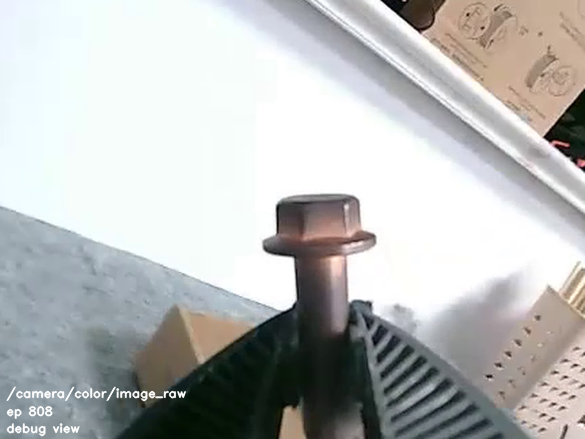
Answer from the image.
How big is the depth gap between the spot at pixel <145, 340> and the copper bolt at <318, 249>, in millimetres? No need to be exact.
roughly 297 mm

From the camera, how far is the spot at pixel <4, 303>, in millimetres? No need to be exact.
roughly 357 mm

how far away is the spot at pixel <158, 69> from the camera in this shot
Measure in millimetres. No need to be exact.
roughly 438 mm

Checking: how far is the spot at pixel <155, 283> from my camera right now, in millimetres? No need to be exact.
roughly 474 mm

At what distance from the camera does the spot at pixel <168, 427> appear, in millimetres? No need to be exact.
roughly 97 mm

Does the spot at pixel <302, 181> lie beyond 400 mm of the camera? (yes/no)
yes

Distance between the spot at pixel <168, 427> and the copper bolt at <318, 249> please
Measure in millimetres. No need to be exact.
roughly 37 mm

